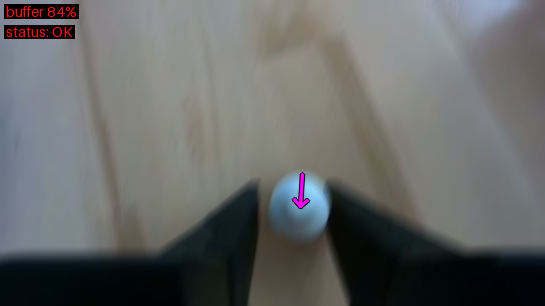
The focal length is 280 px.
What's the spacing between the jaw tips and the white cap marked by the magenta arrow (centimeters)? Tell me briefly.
2.8 centimeters from the fingertips.

